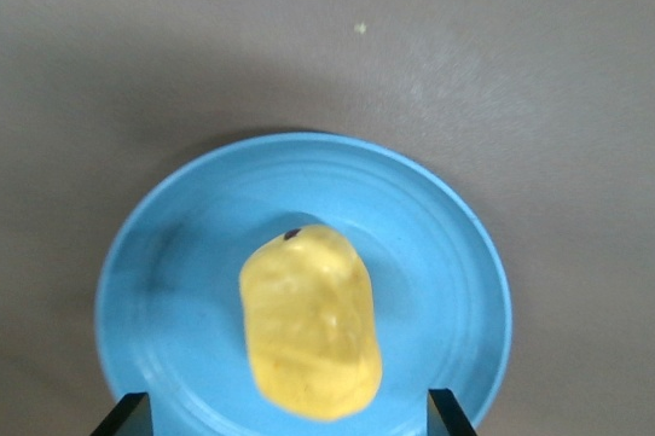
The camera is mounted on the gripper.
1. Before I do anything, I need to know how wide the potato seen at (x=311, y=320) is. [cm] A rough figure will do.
roughly 6 cm
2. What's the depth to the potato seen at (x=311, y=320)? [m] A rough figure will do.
roughly 0.19 m
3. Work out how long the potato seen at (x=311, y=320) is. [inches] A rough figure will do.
roughly 3 in
